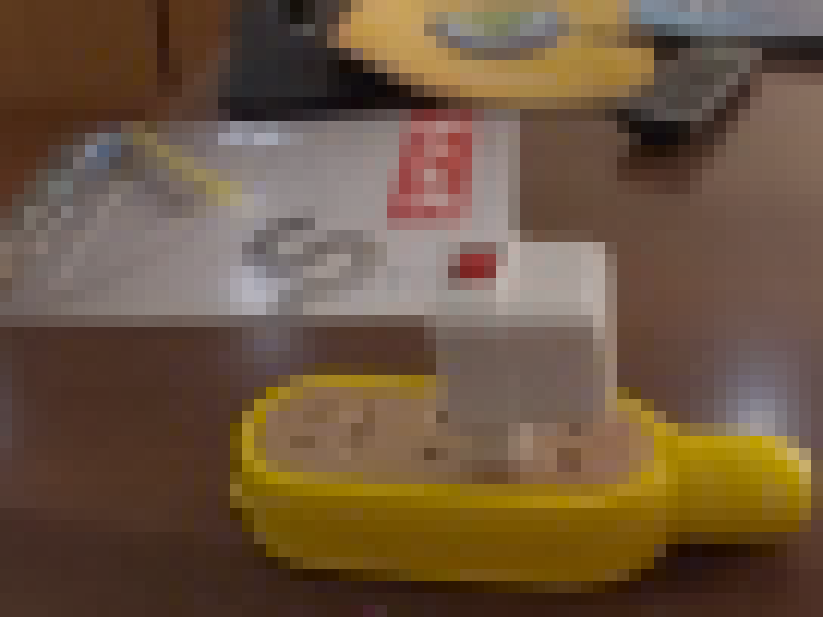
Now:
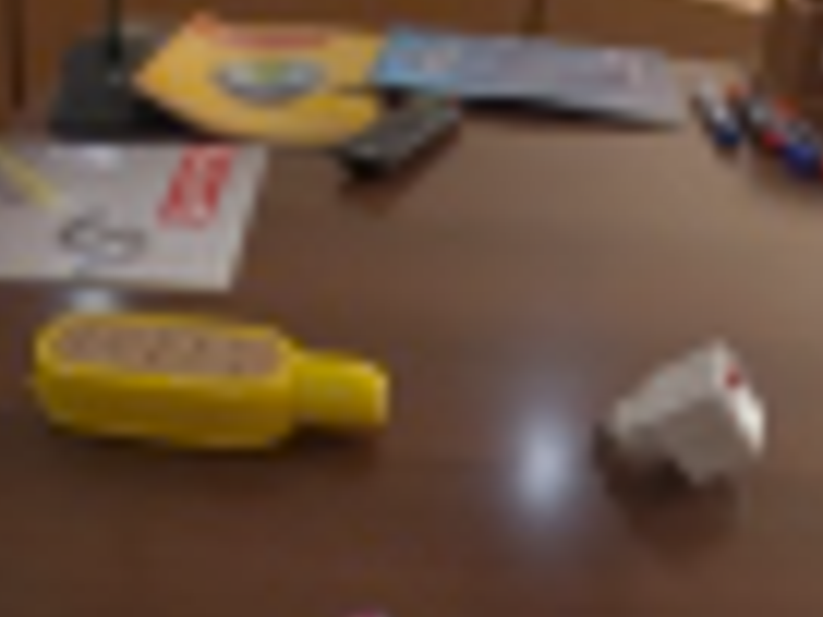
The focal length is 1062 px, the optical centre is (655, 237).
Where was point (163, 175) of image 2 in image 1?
[387, 157]
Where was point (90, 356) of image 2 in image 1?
[331, 450]
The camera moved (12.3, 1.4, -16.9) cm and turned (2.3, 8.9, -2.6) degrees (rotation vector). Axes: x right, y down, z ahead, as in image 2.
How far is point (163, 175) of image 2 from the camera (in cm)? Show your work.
In image 1: (387, 157)
Lens distortion: too large to triangulate
Depth by eye: about 70.4 cm
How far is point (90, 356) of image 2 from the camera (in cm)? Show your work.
In image 1: (331, 450)
Lens distortion: too large to triangulate
Depth by eye: about 45.5 cm
